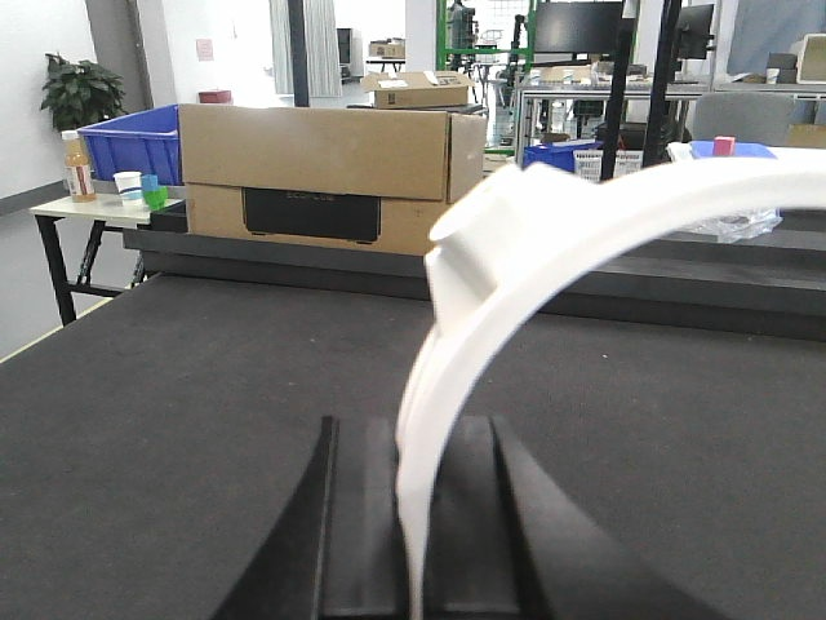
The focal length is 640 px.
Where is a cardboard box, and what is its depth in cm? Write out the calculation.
Location: (356, 180)
Endpoints: (329, 246), (333, 110)
Size in the image = sqrt((333 - 329)**2 + (246 - 110)**2) = 136 px
True size ~ 21.3 cm
Distance from the camera = focal length * true size / size in the image = 640 * 21.3 / 136 = 100.2 cm
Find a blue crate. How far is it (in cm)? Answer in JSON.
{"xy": [138, 141], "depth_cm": 172.0}
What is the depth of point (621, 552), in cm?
7.4
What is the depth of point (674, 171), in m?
0.085
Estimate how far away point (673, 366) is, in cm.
81.2
